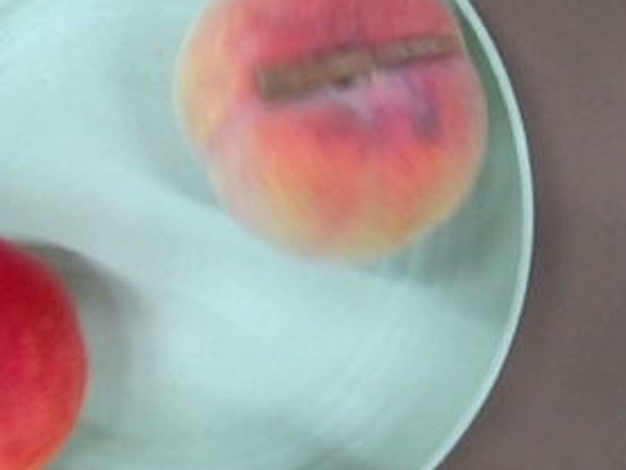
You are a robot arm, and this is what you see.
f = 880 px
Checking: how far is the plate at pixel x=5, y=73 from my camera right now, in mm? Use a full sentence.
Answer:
Judging by eye, the plate at pixel x=5, y=73 is 275 millimeters from the camera.
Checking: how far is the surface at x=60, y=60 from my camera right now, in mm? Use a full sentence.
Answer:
Judging by eye, the surface at x=60, y=60 is 275 millimeters from the camera.
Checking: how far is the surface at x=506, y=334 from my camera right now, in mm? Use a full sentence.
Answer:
Judging by eye, the surface at x=506, y=334 is 268 millimeters from the camera.
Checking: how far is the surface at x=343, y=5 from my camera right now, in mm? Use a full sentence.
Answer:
Judging by eye, the surface at x=343, y=5 is 217 millimeters from the camera.
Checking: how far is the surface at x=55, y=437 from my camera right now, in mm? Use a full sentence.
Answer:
Judging by eye, the surface at x=55, y=437 is 244 millimeters from the camera.
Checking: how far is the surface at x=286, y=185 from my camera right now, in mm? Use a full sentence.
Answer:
Judging by eye, the surface at x=286, y=185 is 216 millimeters from the camera.
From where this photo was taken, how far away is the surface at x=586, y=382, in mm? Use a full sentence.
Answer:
From the viewpoint of this photo, the surface at x=586, y=382 is 295 millimeters away.
